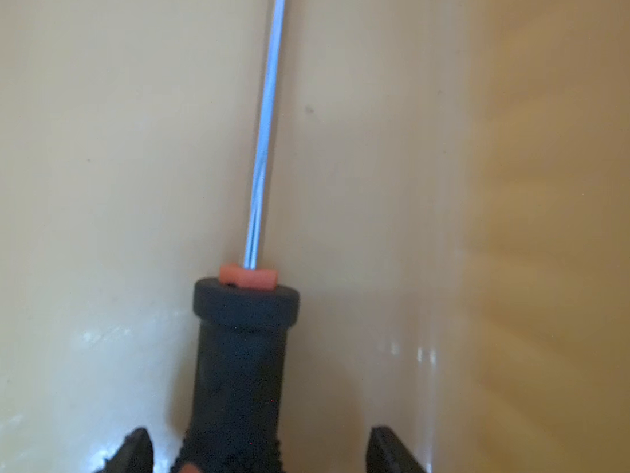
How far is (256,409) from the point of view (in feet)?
0.286

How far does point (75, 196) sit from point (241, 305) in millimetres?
57

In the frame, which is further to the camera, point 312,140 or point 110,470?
point 312,140

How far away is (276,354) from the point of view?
0.090m

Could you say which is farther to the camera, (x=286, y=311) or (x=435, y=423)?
(x=435, y=423)

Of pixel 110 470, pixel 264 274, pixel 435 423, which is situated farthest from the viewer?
pixel 435 423

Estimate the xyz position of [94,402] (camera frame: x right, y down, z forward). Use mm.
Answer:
(-64, 45, 106)

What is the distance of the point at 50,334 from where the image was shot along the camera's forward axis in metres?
0.102

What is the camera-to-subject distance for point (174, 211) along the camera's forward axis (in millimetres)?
103

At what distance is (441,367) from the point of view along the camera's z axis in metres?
0.117

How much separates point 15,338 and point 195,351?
5.2 centimetres

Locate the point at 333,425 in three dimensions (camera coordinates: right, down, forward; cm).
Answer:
(0.4, 5.1, 11.7)

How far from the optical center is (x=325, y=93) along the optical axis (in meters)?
0.105

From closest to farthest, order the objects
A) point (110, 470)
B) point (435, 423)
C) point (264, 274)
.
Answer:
point (110, 470) → point (264, 274) → point (435, 423)

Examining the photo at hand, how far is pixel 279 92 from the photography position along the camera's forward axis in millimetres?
104

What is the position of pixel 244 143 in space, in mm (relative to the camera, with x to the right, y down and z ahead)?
(-20, -24, 103)

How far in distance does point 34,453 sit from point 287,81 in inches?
4.90

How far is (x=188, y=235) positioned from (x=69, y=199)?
0.113ft

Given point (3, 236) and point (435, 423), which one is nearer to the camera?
point (3, 236)

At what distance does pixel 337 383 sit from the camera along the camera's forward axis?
0.116 metres

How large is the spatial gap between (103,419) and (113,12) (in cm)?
10.7

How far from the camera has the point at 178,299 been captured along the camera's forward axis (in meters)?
0.106

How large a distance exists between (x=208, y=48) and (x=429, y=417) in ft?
0.379
